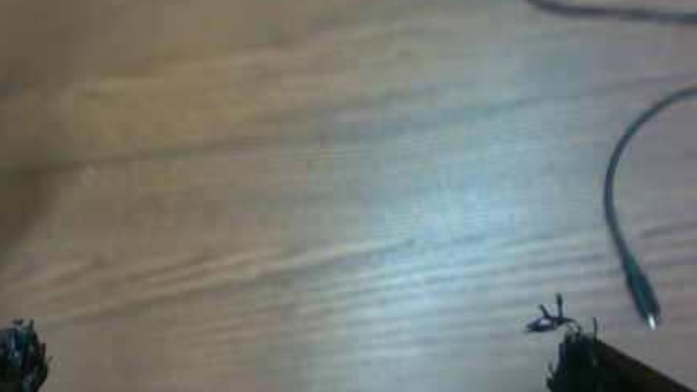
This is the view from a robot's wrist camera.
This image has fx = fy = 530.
the surface at (470, 241) camera depth ... 36 centimetres.
the surface at (259, 150) distance to camera ... 41 centimetres.
estimated 3D distance, the surface at (247, 301) to the surface at (610, 217) ... 25 centimetres.
camera depth of the surface at (247, 301) ... 39 centimetres.
